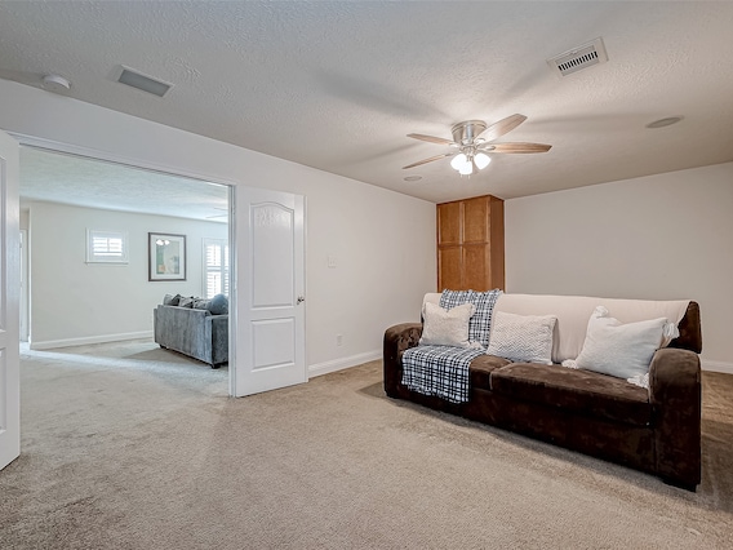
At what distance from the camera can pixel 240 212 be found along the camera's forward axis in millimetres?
3432

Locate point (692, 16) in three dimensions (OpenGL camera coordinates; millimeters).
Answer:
(1534, 1224, -1836)

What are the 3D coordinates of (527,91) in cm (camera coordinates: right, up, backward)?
(106, 122, -251)

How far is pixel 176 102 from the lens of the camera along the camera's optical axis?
2.58 metres

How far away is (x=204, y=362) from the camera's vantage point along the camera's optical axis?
4.77 meters

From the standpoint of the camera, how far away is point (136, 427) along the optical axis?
8.88ft

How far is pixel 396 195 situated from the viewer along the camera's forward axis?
17.6 feet

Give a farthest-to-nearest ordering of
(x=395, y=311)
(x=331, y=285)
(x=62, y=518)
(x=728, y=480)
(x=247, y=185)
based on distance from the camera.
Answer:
(x=395, y=311), (x=331, y=285), (x=247, y=185), (x=728, y=480), (x=62, y=518)

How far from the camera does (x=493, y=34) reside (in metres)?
1.93

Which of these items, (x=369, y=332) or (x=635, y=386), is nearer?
(x=635, y=386)

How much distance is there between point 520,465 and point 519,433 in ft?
1.46

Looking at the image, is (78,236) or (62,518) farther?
(78,236)

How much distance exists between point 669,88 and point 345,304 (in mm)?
3405

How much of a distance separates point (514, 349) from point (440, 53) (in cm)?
216

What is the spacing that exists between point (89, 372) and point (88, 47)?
3.80m

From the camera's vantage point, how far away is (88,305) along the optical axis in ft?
20.6

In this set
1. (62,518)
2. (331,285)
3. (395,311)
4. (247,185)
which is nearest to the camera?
(62,518)

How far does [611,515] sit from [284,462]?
1689 mm

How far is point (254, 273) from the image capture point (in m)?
3.52

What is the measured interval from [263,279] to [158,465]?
5.94 feet

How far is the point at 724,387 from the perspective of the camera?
3.77 m

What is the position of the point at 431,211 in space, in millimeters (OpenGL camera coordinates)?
(1034, 1031, -6049)

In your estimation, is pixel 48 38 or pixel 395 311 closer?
pixel 48 38
